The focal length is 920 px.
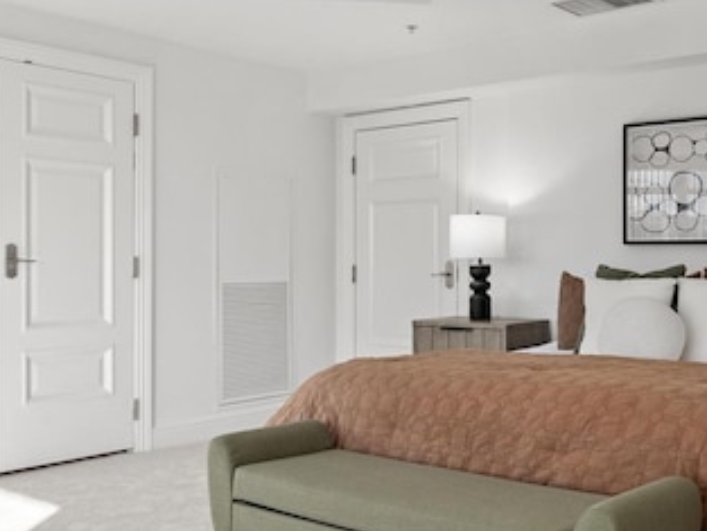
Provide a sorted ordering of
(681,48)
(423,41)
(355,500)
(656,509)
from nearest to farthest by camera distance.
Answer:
(656,509) → (355,500) → (681,48) → (423,41)

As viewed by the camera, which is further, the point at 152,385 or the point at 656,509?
the point at 152,385

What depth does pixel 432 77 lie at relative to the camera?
5.48m

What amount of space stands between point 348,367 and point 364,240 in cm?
276

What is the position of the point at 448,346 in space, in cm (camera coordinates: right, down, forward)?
(53, 45, 504)

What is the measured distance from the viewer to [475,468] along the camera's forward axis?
2.83m

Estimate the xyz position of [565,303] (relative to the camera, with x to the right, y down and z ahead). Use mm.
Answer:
(1085, 196, 4597)

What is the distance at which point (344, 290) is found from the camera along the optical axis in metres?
6.26

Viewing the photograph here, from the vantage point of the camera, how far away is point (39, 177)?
477 cm

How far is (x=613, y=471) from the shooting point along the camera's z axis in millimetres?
2548

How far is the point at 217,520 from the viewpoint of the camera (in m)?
2.90

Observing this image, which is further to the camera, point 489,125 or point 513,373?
point 489,125

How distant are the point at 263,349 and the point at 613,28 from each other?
2.85m

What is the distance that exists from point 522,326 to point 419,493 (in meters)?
2.60

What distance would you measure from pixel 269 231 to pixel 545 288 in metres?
1.79

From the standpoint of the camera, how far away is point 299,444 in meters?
3.10

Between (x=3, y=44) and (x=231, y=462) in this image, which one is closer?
(x=231, y=462)

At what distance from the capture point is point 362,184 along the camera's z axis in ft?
20.3

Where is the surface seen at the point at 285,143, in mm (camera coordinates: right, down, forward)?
(-427, -782, 5987)

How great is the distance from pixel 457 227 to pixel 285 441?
237 centimetres

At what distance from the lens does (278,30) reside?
5.05m

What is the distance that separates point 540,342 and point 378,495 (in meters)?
2.87

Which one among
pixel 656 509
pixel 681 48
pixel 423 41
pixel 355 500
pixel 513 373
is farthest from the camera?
pixel 423 41
